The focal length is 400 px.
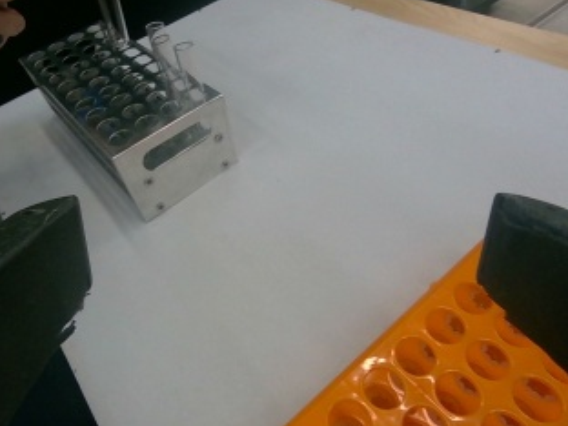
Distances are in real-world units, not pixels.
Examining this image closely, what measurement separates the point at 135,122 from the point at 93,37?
186 millimetres

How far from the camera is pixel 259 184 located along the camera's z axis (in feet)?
1.136

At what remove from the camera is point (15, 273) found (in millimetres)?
62

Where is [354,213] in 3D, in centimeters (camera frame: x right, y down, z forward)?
(5.4, 0.1, 31.5)

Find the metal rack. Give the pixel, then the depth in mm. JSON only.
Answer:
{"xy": [133, 110], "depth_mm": 314}

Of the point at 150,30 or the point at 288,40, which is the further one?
the point at 288,40

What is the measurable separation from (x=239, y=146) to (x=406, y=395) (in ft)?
0.874

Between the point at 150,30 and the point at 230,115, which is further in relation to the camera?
the point at 230,115

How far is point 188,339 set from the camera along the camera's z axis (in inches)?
10.28

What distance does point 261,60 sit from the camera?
479 millimetres

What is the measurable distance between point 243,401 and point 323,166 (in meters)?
0.202

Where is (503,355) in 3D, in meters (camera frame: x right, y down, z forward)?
(0.102, 0.067, 0.192)

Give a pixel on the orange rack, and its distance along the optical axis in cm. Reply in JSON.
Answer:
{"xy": [452, 366], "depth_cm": 18.9}

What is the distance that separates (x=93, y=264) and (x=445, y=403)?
26.1cm

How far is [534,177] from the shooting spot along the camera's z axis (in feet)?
1.052

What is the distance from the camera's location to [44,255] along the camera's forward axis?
70mm

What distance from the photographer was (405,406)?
0.180 m

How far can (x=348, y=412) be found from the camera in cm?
18.2

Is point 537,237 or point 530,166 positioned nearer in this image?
point 537,237
